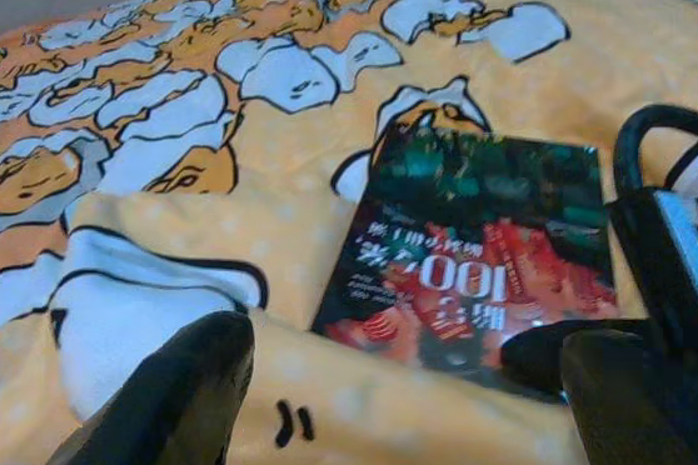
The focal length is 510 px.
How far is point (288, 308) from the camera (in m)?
0.244
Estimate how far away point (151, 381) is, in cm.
7.2
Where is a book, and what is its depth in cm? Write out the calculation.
Pixel: (475, 244)
Endpoints: (355, 217), (613, 286)
Size in pixels = √((613 − 355)² + (286 − 217)²) = 267 px
Physical size ≈ 13.6 cm
Depth = focal length × physical size / size in pixels = 510 × 13.6 / 267 = 26.0 cm
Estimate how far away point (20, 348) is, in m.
0.266
